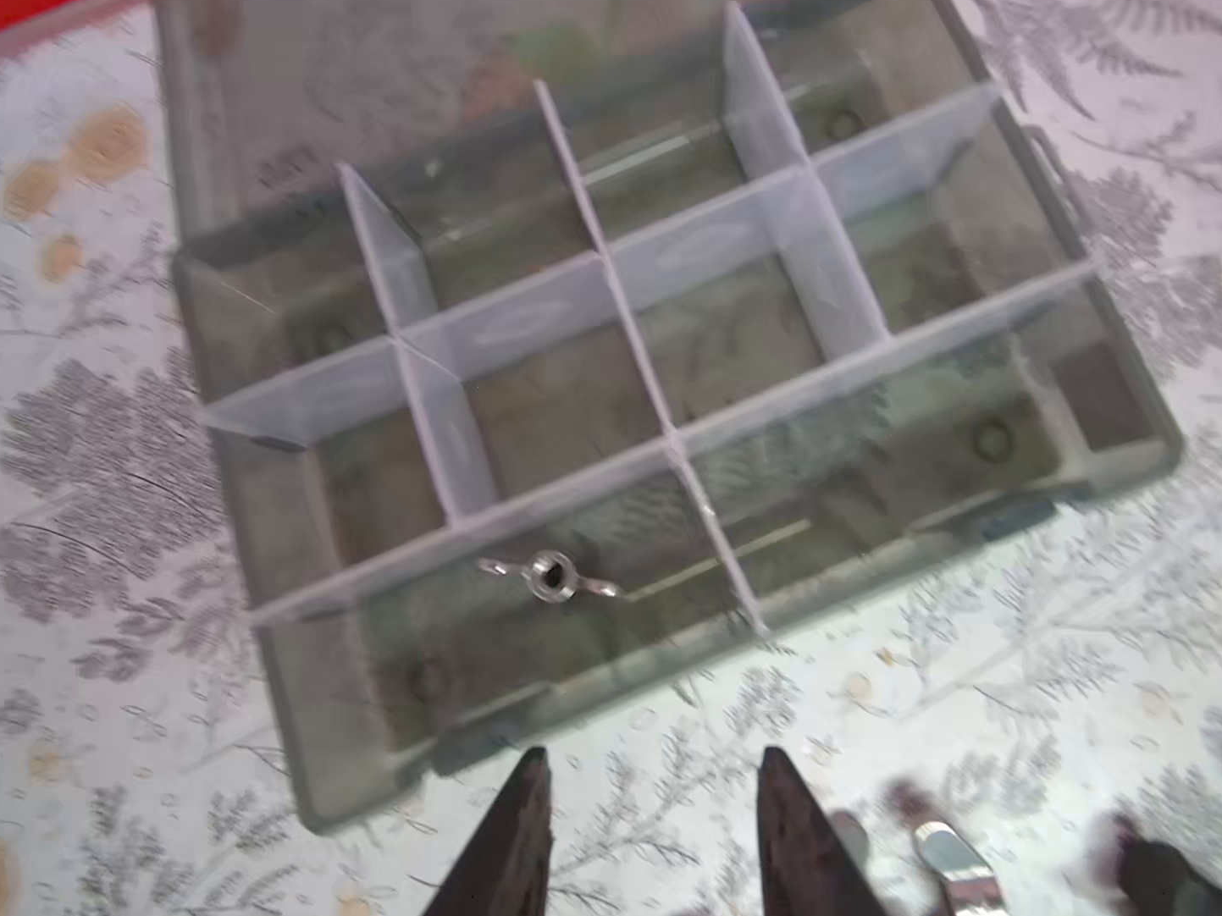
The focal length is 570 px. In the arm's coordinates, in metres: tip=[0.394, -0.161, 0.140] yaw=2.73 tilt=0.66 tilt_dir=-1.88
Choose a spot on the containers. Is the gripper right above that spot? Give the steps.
Containers: at (705, 244)
Spot straight below the gripper: (676, 672)
Offset right in the picture ≈ 0.013 m
Offset up in the picture ≈ 0.143 m
Picture right, in the arm's axes = (cos(yaw), sin(yaw)) = (cos(2.73), sin(2.73)) = (-0.916, 0.400)
Picture up, in the arm's axes = (-sin(yaw), cos(yaw)) = (-0.400, -0.916)
Move = offset right × picture right + offset up × picture up = 0.013 × (-0.916, 0.400) + 0.143 × (-0.400, -0.916) = (-0.069, -0.126) m
New position = tip + move = (0.394, -0.161) + (-0.069, -0.126) = (0.325, -0.287) m
Length of the move = √((-0.069)² + (-0.126)²) = 0.144 m
Lined up (within 0.02 m)? 0.144 ≥ 0.02, so no
